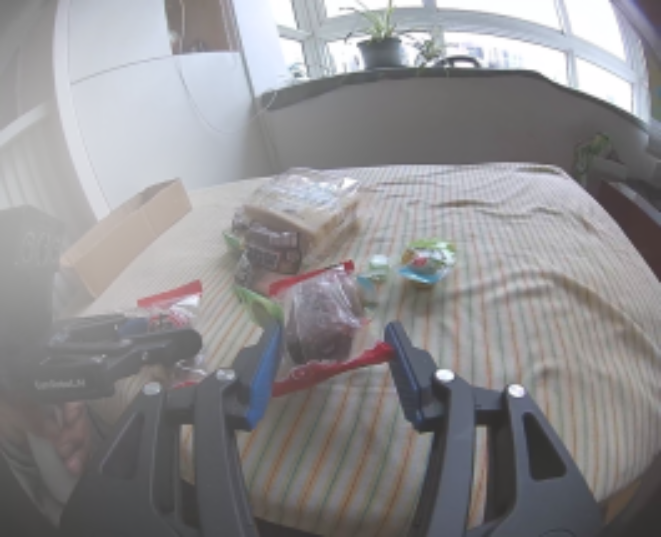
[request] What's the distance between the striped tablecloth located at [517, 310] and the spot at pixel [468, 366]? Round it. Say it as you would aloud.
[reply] two inches
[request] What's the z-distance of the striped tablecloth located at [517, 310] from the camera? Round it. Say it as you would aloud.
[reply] five inches
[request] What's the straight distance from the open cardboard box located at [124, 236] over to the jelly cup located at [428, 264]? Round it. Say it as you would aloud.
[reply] fifteen inches
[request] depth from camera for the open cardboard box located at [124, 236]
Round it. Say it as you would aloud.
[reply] eleven inches
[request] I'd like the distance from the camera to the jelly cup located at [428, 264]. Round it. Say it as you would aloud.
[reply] six inches
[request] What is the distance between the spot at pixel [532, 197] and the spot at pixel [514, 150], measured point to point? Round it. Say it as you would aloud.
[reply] twenty-one inches
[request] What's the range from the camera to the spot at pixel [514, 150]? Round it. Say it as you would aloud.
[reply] twenty-two inches
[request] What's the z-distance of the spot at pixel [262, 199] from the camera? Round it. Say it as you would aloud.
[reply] nine inches
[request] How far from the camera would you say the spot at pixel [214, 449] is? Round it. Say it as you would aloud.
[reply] two inches
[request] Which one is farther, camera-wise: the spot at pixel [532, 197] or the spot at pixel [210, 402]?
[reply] the spot at pixel [532, 197]
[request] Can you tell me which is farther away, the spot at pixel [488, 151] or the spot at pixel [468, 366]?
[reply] the spot at pixel [488, 151]
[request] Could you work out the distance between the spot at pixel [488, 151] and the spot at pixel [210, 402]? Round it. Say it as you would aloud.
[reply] thirty-three inches
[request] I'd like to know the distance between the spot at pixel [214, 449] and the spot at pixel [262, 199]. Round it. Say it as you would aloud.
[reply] nine inches
